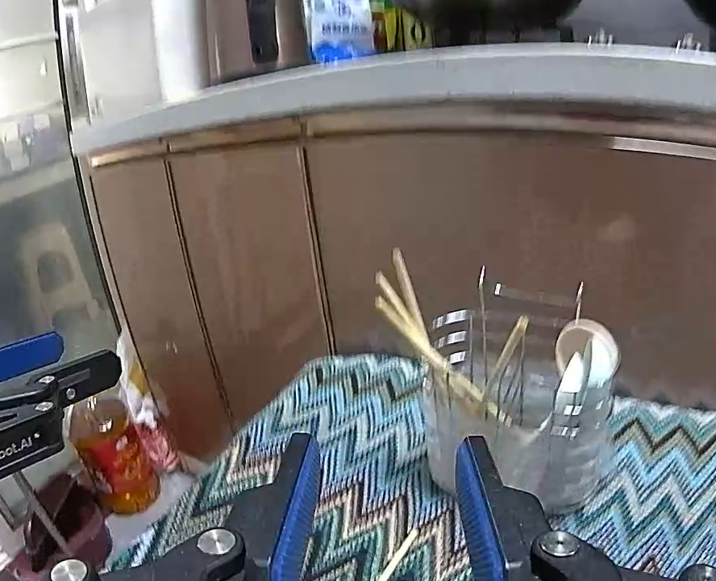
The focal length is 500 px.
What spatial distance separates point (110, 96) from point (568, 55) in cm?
69.3

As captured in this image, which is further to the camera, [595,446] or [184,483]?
[184,483]

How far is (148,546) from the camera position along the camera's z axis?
35.0 centimetres

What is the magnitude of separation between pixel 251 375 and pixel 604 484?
56.7 centimetres

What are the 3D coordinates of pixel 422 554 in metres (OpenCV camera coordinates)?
(0.046, 0.194, 0.329)

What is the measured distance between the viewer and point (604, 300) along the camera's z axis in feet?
1.423

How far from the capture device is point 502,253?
1.554ft

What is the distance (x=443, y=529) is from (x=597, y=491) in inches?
5.23

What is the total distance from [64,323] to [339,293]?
2.683ft

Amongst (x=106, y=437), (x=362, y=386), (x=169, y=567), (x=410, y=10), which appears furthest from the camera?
(x=106, y=437)

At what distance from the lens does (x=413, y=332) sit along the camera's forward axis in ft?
1.116

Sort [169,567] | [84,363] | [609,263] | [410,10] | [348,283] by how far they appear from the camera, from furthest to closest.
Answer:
[410,10]
[348,283]
[609,263]
[84,363]
[169,567]

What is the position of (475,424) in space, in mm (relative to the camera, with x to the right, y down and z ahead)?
(82, 93, 332)

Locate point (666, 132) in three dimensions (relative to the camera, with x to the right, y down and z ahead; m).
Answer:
(0.254, -0.137, 0.343)

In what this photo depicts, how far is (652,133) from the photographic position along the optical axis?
0.350 metres

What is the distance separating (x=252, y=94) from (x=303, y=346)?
34.0 cm

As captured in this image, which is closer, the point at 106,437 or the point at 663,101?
the point at 663,101

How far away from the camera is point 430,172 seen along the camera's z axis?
0.480 meters

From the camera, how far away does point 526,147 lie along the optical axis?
1.372ft

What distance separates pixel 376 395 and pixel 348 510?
0.165m

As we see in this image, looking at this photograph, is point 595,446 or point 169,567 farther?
point 595,446

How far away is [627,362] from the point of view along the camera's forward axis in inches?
17.42

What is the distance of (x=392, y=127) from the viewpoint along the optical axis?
1.580 feet
